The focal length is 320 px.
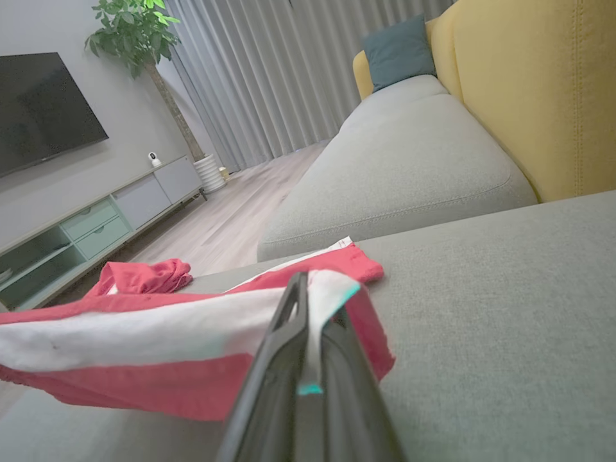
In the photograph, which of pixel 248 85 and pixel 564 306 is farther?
pixel 248 85

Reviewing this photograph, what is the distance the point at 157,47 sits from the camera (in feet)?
10.099

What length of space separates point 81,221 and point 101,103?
133.3cm

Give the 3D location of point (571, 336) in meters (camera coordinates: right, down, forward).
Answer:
(0.172, 0.069, 0.197)

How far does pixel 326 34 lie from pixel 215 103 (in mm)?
1511

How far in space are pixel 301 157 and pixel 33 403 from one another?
3.170 meters

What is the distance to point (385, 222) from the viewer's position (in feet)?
1.930

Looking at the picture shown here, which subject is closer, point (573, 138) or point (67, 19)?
point (573, 138)

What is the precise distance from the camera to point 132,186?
2551 millimetres

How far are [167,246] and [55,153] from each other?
3.485 ft

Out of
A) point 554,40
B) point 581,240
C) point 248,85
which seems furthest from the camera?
point 248,85

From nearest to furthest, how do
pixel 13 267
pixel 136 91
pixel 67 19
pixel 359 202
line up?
pixel 359 202
pixel 13 267
pixel 67 19
pixel 136 91

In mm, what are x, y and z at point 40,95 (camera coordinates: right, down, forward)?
(-1963, -997, 2321)

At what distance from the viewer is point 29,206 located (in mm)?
2152

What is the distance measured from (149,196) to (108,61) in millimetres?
1462

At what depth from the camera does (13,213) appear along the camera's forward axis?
2054 mm

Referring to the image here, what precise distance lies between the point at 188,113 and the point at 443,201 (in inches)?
155.20

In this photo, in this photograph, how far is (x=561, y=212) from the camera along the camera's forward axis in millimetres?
330

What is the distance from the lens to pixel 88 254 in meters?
2.127

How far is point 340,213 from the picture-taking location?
64.4 cm

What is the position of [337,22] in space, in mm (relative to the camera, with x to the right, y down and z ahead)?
(298, -2082, 3291)

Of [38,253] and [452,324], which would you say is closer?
[452,324]

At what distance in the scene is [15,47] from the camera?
7.551 feet
